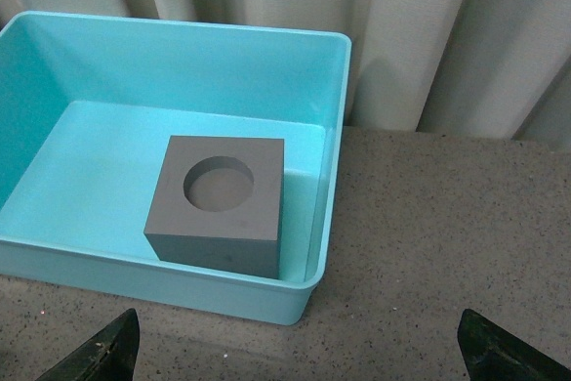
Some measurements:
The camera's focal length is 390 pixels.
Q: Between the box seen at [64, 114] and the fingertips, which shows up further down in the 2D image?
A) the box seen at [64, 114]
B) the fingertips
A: B
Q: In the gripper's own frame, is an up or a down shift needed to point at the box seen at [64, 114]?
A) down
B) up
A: A
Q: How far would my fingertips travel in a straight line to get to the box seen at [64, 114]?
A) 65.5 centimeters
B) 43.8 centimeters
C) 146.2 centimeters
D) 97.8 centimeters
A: B
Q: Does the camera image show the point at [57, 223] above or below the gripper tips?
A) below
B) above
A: B
